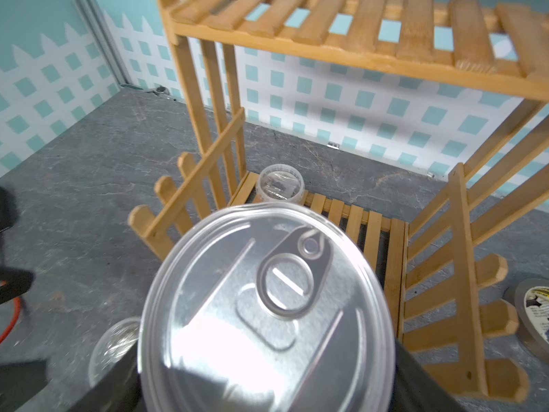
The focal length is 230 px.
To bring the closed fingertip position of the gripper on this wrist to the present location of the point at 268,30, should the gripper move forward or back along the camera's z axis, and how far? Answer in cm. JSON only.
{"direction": "forward", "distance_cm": 5.3}

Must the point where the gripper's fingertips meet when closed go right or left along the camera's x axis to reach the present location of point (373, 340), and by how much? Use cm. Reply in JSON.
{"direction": "right", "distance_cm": 3.4}

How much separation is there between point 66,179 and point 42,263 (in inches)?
6.75

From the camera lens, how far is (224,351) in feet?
0.238

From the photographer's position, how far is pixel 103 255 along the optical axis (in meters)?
0.355

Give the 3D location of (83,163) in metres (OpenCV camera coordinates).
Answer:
(-0.401, -0.084, 0.460)

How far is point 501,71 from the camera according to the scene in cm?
12.2

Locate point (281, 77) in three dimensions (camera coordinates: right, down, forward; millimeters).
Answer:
(14, -254, 483)

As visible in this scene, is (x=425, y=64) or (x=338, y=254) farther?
(x=425, y=64)

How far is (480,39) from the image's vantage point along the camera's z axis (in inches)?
5.50

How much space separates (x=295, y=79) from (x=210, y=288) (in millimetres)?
484

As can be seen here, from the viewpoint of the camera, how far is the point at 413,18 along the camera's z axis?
16.1 centimetres

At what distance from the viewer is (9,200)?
0.404 m

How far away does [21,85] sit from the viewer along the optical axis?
17.96 inches

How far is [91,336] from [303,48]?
1.290ft

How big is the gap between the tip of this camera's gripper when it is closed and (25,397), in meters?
0.138

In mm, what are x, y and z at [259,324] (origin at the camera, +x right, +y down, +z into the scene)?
(-5, 36, 75)

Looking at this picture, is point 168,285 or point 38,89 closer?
point 168,285

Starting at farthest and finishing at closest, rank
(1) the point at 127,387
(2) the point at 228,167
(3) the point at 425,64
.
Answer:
(2) the point at 228,167 → (3) the point at 425,64 → (1) the point at 127,387

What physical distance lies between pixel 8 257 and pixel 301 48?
51.4cm

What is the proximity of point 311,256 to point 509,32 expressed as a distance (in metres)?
0.187

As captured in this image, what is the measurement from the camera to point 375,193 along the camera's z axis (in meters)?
0.443

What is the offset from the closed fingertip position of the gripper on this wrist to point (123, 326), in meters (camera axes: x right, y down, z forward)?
(-0.162, 0.075, 0.152)

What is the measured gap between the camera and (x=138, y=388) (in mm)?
67

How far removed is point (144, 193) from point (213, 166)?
8.06 inches

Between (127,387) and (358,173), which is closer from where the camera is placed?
(127,387)

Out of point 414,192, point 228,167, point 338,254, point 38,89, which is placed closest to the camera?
point 338,254
